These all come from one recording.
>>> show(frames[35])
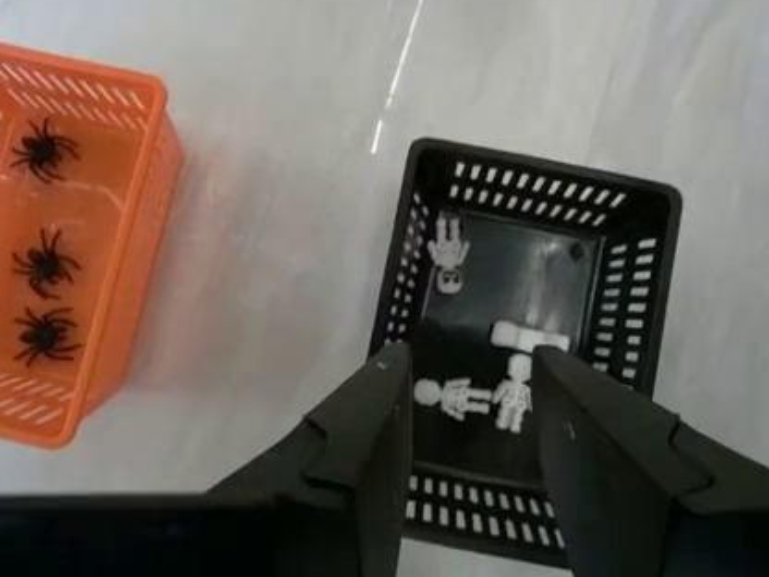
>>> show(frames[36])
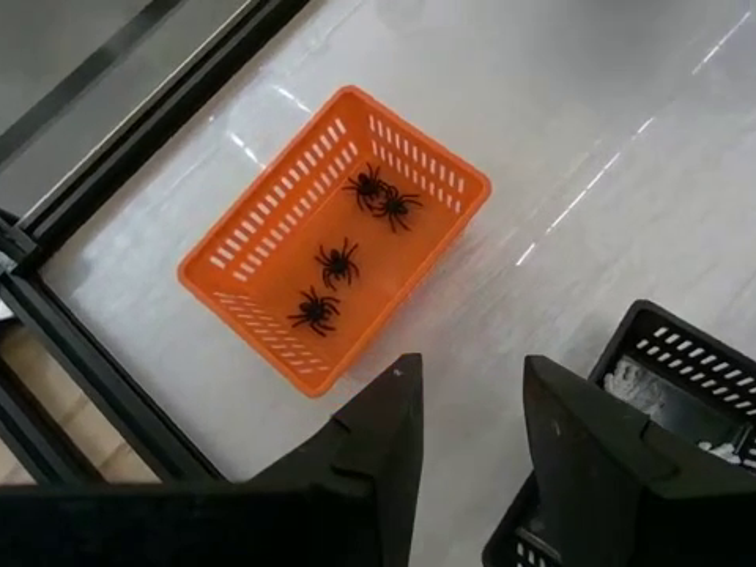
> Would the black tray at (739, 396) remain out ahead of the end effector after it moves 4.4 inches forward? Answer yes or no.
yes
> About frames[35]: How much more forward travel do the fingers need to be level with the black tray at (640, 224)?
about 6 inches
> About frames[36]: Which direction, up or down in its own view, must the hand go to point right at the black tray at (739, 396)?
down
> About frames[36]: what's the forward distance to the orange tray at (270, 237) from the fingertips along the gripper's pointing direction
about 9 inches
